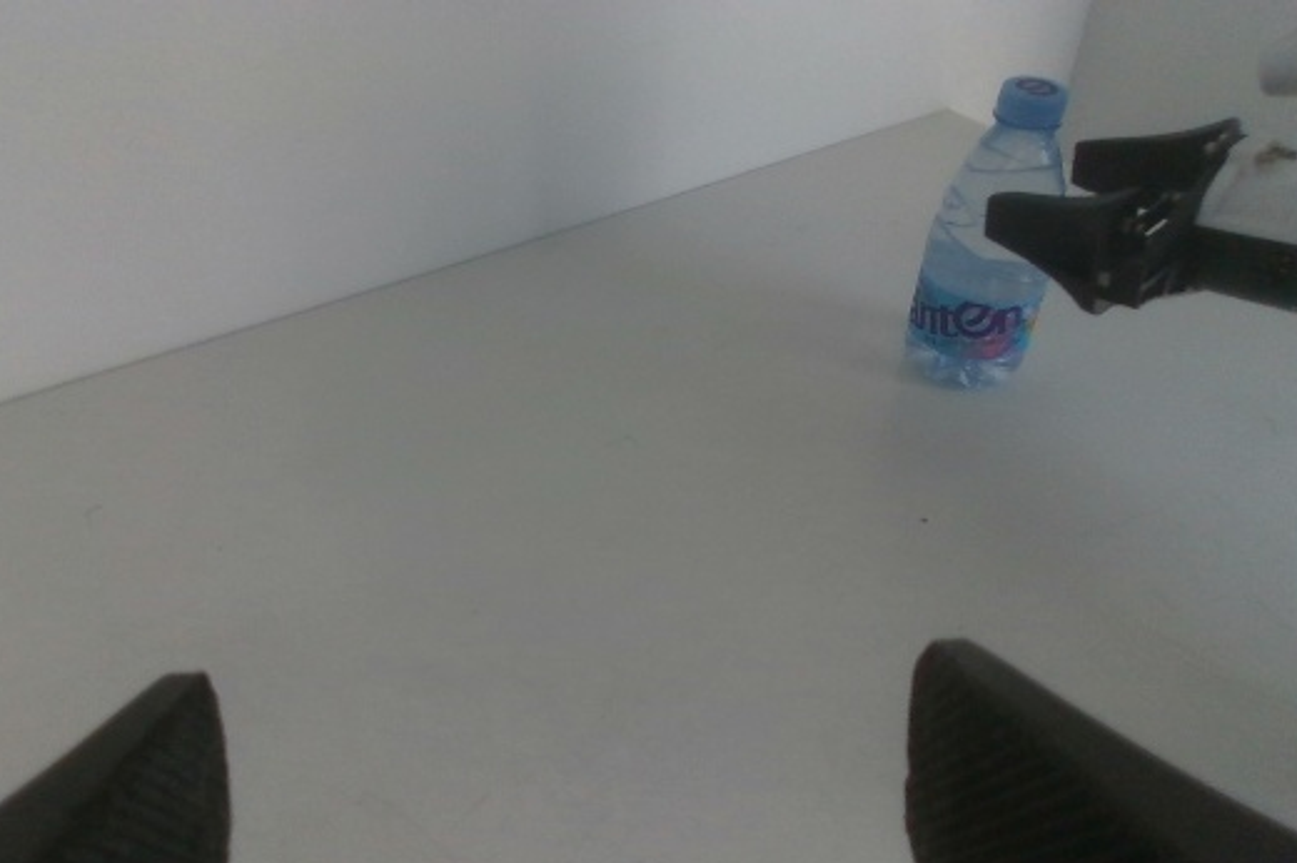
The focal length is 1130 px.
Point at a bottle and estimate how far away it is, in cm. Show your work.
Position in the image: (983, 250)
Edge pixels: (957, 384), (1031, 78)
Size in pixels = sqrt((1031 - 957)^2 + (384 - 78)^2) = 315 px
True size: about 16.4 cm
Depth = focal length * true size / size in pixels = 1130 * 16.4 / 315 = 58.8 cm
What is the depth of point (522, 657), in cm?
49.4
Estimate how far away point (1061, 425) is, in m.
0.606
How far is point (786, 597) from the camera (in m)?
0.518
